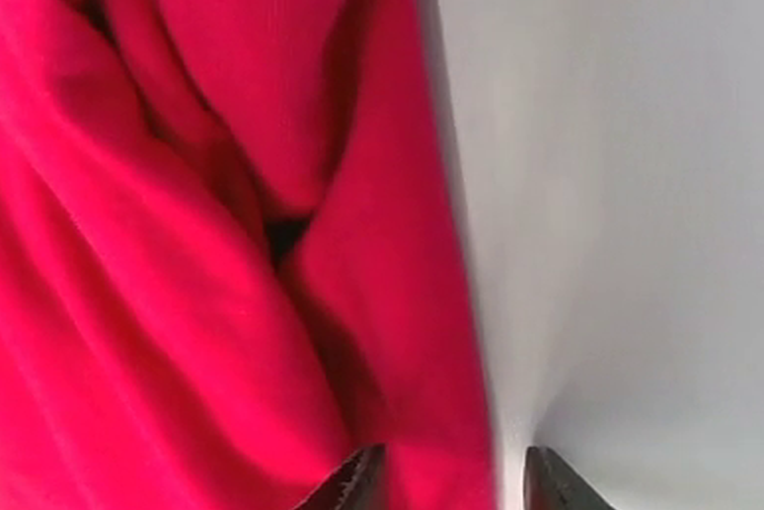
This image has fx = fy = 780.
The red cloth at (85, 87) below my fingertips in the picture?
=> no
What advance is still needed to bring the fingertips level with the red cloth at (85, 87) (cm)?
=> 1.1 centimetres
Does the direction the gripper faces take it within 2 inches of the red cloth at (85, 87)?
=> no
